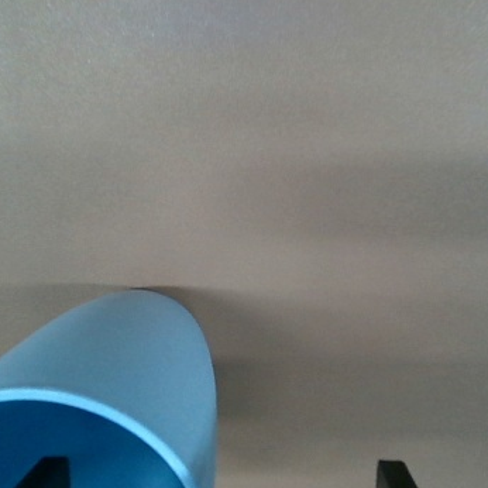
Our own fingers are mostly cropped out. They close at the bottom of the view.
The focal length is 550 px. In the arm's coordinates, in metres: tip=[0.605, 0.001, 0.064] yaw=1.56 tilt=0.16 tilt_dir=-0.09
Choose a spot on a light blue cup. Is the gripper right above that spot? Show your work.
Light blue cup: pixel (109, 389)
Spot straight below the gripper: (228, 474)
Offset right in the picture ≈ -0.024 m
Offset up in the picture ≈ 0.043 m
Picture right, in the arm's axes = (cos(yaw), sin(yaw)) = (cos(1.56), sin(1.56)) = (0.011, 1.000)
Picture up, in the arm's axes = (-sin(yaw), cos(yaw)) = (-1.000, 0.011)
Move = offset right × picture right + offset up × picture up = -0.024 × (0.011, 1.000) + 0.043 × (-1.000, 0.011) = (-0.043, -0.024) m
New position = tip + move = (0.605, 0.001) + (-0.043, -0.024) = (0.562, -0.023) m
Distance to move = √((-0.043)² + (-0.024)²) = 0.049 m
Lined up (within 0.02 m)? 0.049 ≥ 0.02, so no
